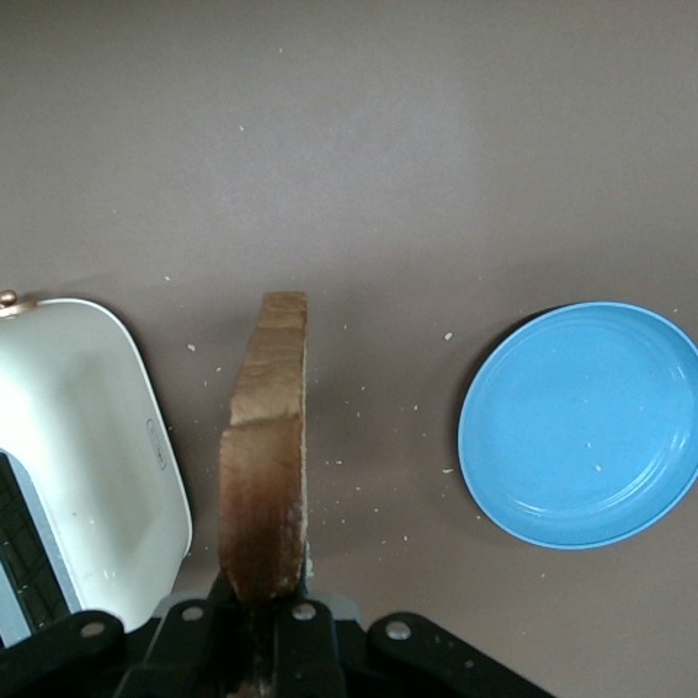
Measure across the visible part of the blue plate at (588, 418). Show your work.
Actual span ≈ 19.7 cm
Edges: (586, 303), (586, 547)
Apparent span = 547 − 303 = 244 px
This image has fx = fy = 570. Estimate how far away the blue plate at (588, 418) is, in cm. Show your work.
Distance = focal length × actual span ÷ apparent span = 570 × 19.7 ÷ 244 = 46.0 cm
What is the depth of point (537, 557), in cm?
47.7
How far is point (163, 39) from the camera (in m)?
0.385
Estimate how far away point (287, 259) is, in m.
0.420
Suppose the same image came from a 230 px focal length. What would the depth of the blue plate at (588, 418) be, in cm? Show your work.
Distance = focal length × actual span ÷ apparent span = 230 × 19.7 ÷ 244 = 18.6 cm
